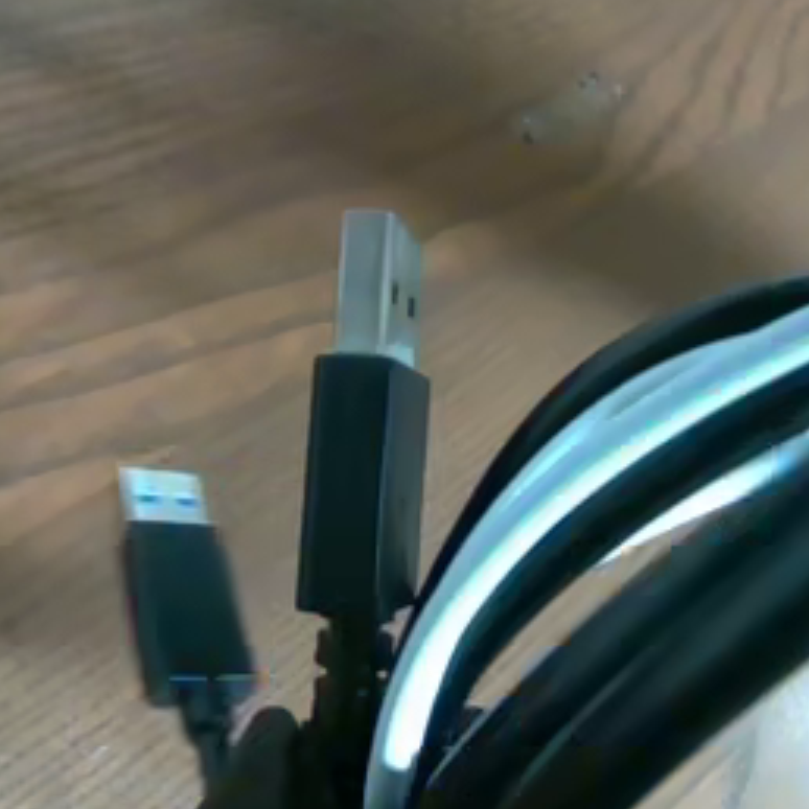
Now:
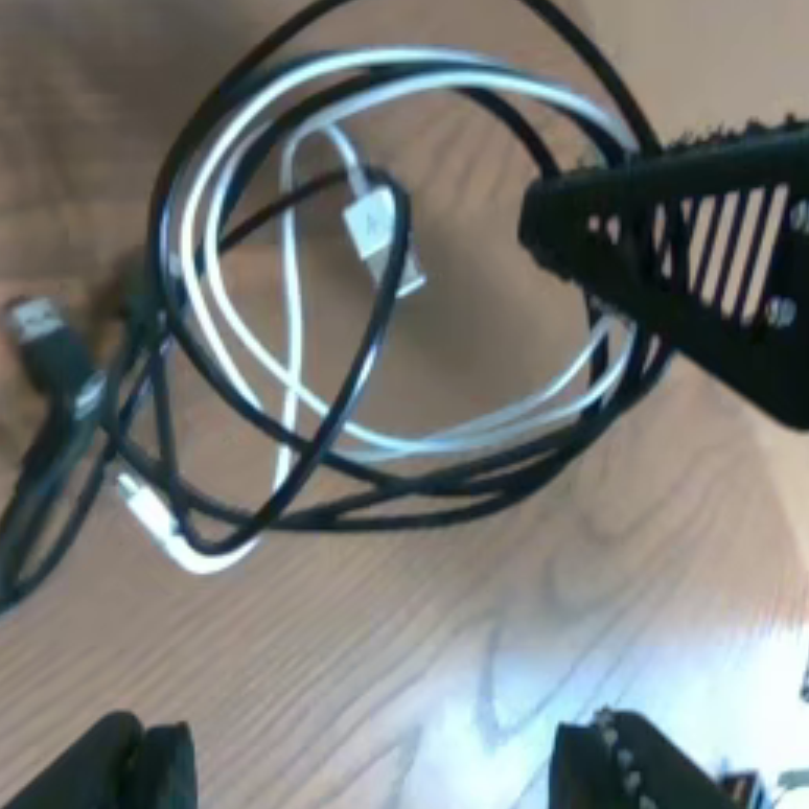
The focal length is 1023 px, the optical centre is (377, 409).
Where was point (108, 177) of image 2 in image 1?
[305, 175]
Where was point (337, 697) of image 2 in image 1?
hidden
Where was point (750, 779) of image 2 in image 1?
out of view
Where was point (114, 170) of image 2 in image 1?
[312, 166]
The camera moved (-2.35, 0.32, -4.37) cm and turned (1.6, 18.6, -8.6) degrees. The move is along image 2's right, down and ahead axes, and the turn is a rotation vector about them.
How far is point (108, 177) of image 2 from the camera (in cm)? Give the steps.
Match in image 1: (305, 175)
Lens distortion: small
With the camera's turn undone = (305, 175) rotated by (-1.6, -18.6, 8.6) degrees = (-9, 154)
Parallax in x = -9 - 108 = -117 px
Pixels from centre = -9 - 377 = -386 px
Depth = (focal length × move right - pixels from centre × move ahead) / parallax = (1023 × (-2.35) - (-386) × (-4.37)) / (-117) = (-2404.05 - 1686.82) / (-117) = -4090.87 / (-117) = 35.0 cm
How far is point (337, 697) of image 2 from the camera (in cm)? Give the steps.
Match in image 1: hidden, so can't triangulate
Estimated depth ≈ 37.4 cm
